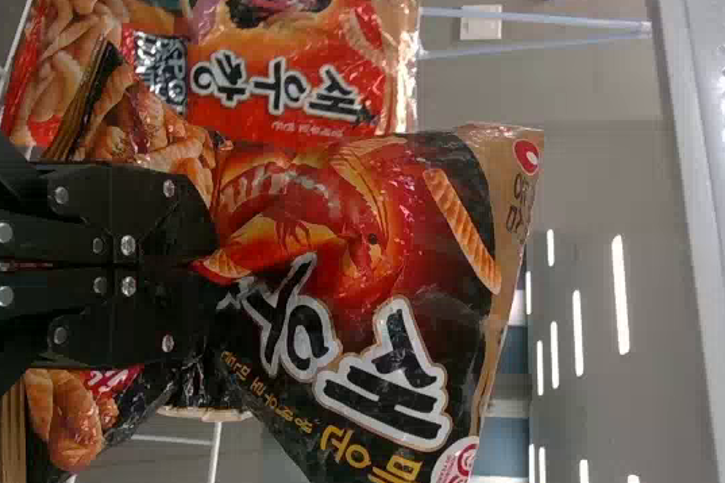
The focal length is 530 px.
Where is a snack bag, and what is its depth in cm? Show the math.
Pixel: (282, 46)
Endpoints: (23, 42), (417, 46)
Apparent span = √((417 − 23)² + (46 − 42)²) = 394 px
Actual span ≈ 20.9 cm
Distance from the camera = focal length × actual span / apparent span = 530 × 20.9 / 394 = 28.1 cm
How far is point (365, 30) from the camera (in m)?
0.30
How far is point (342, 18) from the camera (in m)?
0.30
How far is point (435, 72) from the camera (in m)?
1.49
